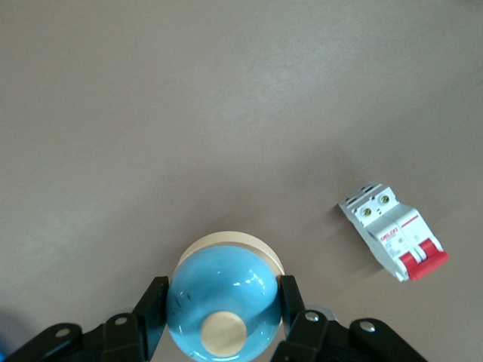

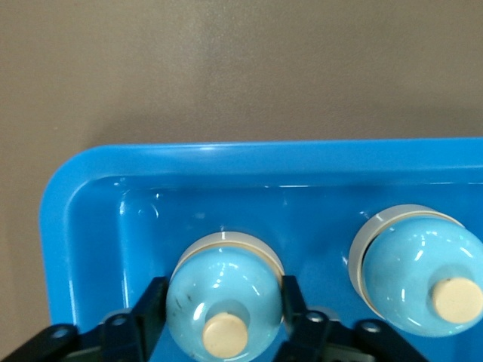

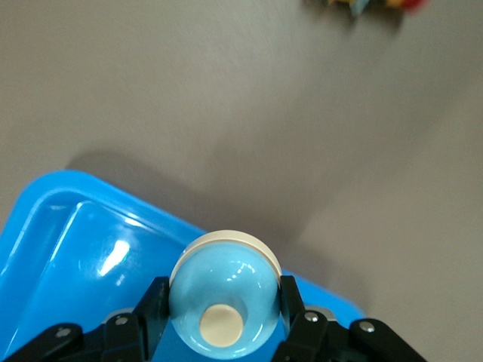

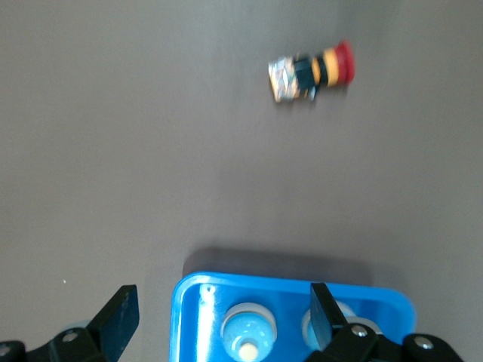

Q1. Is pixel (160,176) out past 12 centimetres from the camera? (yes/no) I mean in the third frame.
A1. Yes

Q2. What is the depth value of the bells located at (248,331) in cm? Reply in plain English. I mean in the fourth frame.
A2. It's about 30.8 centimetres away.

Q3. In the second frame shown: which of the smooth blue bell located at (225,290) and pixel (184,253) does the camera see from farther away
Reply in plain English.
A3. Pixel (184,253) is further away.

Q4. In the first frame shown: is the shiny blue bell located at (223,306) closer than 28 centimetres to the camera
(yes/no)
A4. Yes

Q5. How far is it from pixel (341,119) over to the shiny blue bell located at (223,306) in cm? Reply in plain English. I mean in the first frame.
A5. Around 20.9 centimetres, point to point.

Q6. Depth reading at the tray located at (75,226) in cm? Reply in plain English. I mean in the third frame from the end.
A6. Looks like 13.7 centimetres.

